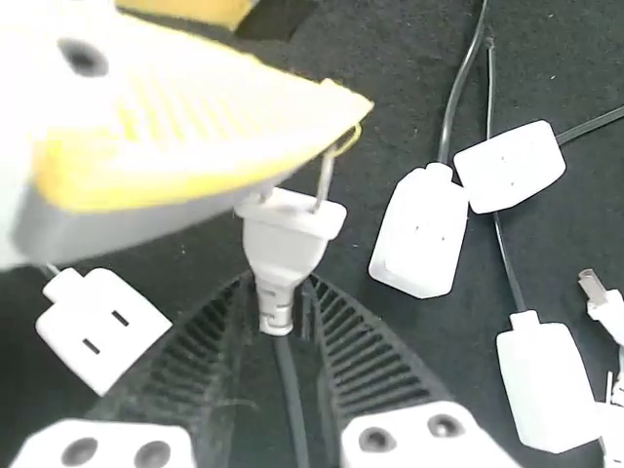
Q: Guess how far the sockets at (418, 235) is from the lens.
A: Maybe 6.8 in.
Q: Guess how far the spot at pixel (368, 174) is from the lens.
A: Maybe 7.6 in.
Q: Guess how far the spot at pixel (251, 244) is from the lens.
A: Maybe 4.7 in.
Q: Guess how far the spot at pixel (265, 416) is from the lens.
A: Maybe 6.5 in.
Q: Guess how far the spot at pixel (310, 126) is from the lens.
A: Maybe 3.0 in.
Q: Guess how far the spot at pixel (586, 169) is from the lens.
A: Maybe 9.0 in.
